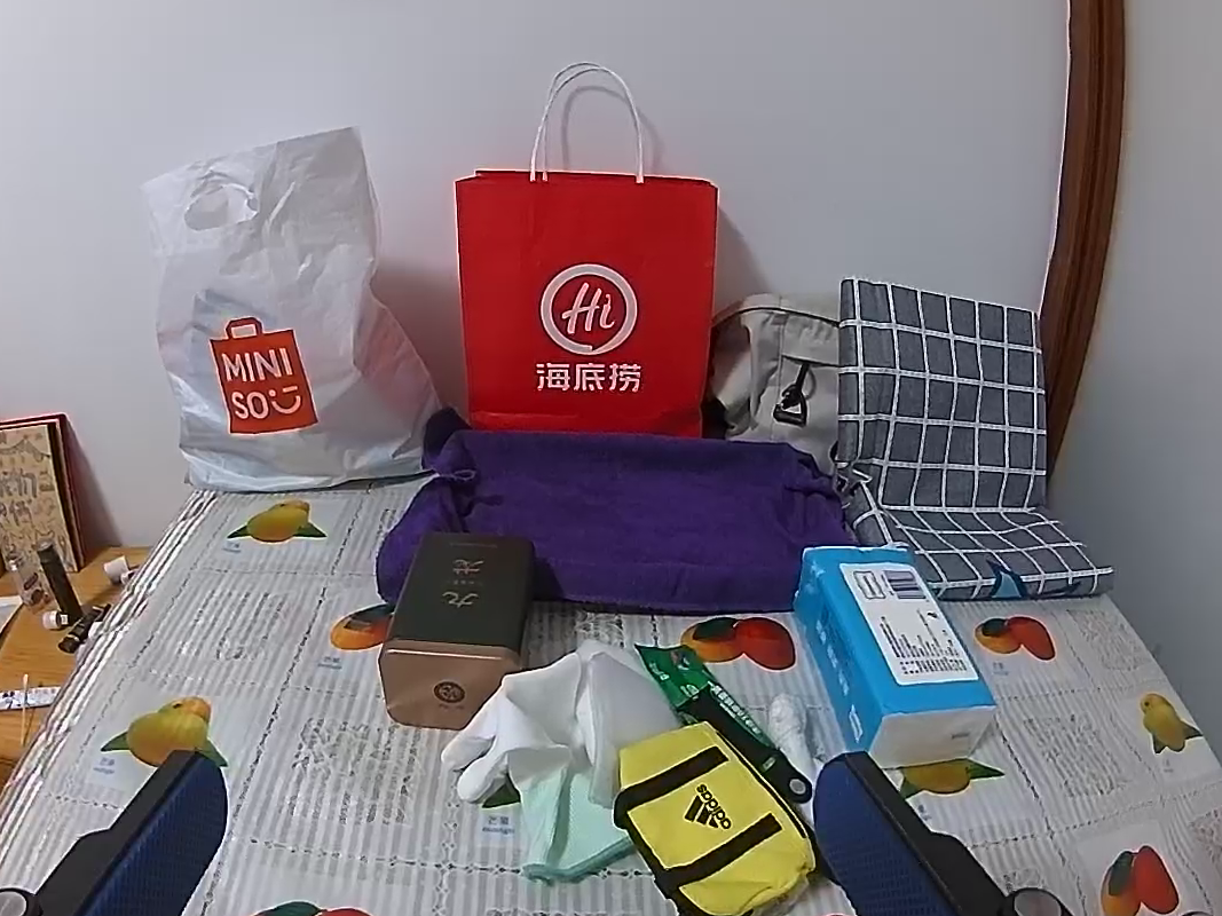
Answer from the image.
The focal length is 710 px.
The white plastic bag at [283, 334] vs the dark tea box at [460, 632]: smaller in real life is the dark tea box.
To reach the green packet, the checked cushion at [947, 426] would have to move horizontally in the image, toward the left.
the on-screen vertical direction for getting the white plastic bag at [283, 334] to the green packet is down
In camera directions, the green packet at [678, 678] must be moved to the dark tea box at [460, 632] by 0.131 m left, 0.032 m up and 0.027 m back.
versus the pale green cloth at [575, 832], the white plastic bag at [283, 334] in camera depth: farther
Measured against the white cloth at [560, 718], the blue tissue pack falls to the right in the image.
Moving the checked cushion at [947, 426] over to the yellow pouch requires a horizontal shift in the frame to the left.
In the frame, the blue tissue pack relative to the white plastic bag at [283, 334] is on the right.
